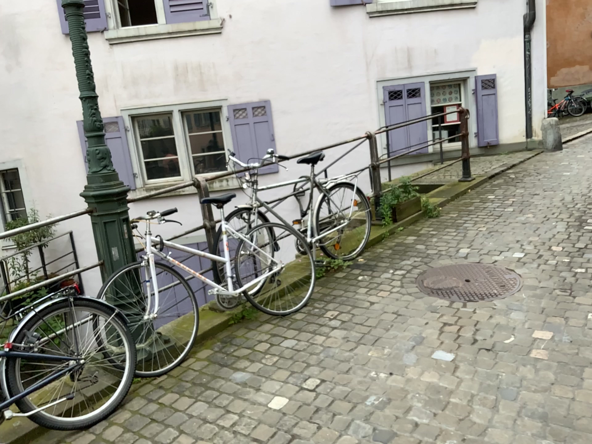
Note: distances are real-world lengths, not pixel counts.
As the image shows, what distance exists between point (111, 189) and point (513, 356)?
2.37 m

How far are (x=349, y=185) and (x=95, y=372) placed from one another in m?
2.40

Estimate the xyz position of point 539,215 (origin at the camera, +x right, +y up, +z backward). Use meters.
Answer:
(2.35, 0.07, -4.72)

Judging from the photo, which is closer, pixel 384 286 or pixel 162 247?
pixel 162 247

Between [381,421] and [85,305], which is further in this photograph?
[85,305]

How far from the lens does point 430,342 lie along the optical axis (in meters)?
2.81

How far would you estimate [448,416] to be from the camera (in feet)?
7.17

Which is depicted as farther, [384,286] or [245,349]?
[384,286]

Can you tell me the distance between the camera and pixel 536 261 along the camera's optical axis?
3678 millimetres

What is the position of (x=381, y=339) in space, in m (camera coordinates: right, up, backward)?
(0.53, -0.69, -2.91)

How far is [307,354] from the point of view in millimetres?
2885

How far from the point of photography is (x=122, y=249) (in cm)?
288

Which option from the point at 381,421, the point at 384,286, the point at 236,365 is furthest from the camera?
the point at 384,286

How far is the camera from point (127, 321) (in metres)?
2.77

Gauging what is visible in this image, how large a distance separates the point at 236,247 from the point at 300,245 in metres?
0.83

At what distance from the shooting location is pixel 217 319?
3445 mm

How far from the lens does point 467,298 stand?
10.7ft

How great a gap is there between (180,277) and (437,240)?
244 cm

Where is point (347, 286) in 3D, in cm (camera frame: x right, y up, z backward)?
(43, -49, -378)

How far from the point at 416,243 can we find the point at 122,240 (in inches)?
105

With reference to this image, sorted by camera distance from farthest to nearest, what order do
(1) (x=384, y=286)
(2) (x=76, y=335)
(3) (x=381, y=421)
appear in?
(1) (x=384, y=286)
(2) (x=76, y=335)
(3) (x=381, y=421)

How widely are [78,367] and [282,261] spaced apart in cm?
160

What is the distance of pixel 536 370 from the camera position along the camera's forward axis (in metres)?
2.42
